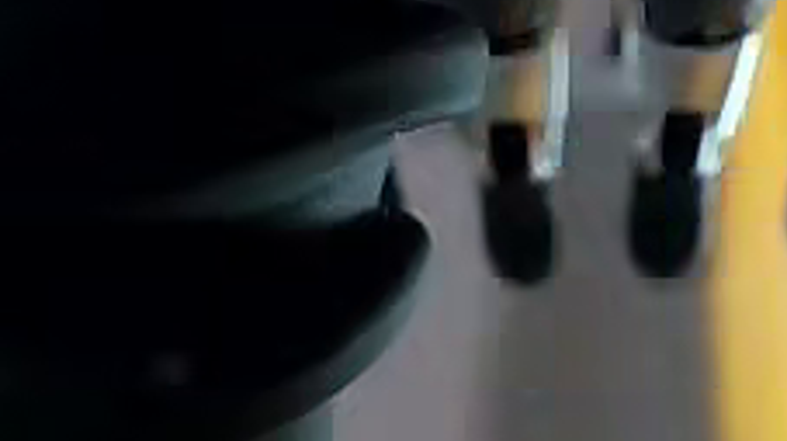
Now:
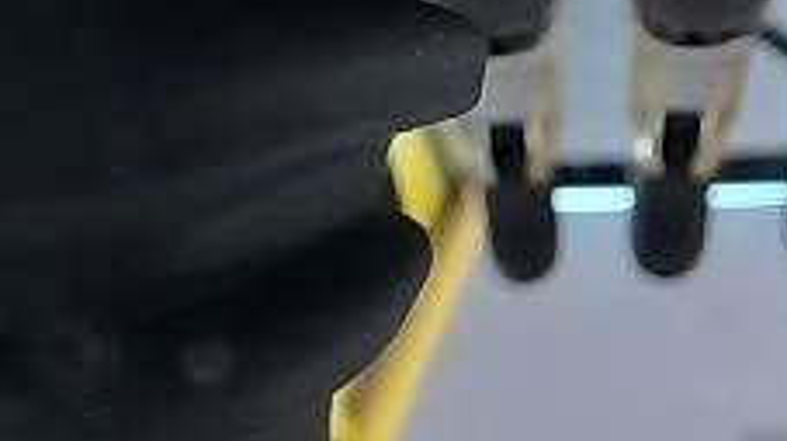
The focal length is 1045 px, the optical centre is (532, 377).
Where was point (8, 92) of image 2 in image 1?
on the gripper
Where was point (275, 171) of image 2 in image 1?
on the gripper
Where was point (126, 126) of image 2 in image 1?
on the gripper
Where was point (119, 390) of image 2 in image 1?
on the gripper
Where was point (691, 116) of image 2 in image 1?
on the gripper
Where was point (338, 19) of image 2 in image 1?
on the gripper
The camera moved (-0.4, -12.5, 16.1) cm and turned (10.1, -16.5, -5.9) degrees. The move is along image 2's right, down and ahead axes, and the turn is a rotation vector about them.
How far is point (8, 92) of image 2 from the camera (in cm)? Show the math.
Same point in image 1: it moves with the camera, so can't triangulate
Depth ≈ 4.4 cm
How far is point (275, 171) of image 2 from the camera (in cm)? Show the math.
Same point in image 1: it moves with the camera, so can't triangulate
Depth ≈ 5.2 cm
